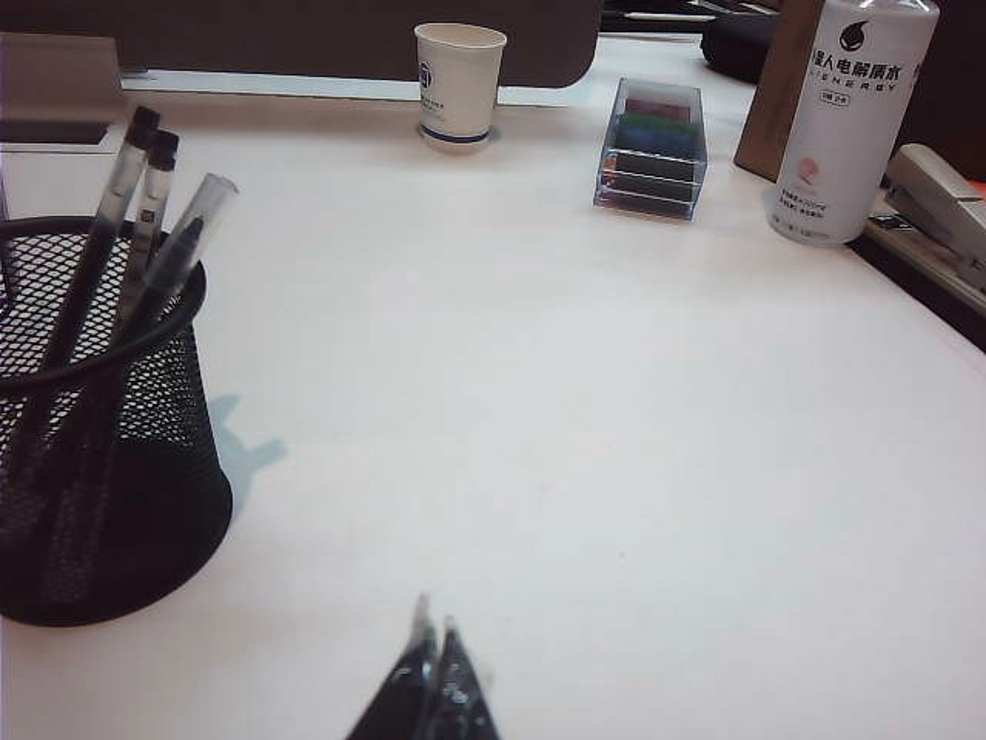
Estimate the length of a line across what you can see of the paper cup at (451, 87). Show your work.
Actual size ~ 6.0 cm
Endpoints: (421, 87), (496, 87)
Size in the image = 496 - 421 = 75 px
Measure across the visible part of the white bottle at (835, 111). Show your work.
Actual size ~ 6.4 cm
Endpoints: (799, 99), (897, 131)
Size in the image = sqrt((897 - 799)**2 + (131 - 99)**2) = 103 px
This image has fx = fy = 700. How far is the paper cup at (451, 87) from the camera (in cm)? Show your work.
Distance from the camera = focal length * actual size / size in the image = 700 * 6.0 / 75 = 56.0 cm
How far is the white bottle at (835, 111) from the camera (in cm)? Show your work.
Distance from the camera = focal length * actual size / size in the image = 700 * 6.4 / 103 = 43.5 cm
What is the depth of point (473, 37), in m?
0.569
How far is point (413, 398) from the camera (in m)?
0.323
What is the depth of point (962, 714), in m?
0.223
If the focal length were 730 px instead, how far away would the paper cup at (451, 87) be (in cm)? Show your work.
Distance from the camera = focal length * actual size / size in the image = 730 * 6.0 / 75 = 58.4 cm
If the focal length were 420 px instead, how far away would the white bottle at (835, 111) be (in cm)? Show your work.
Distance from the camera = focal length * actual size / size in the image = 420 * 6.4 / 103 = 26.1 cm
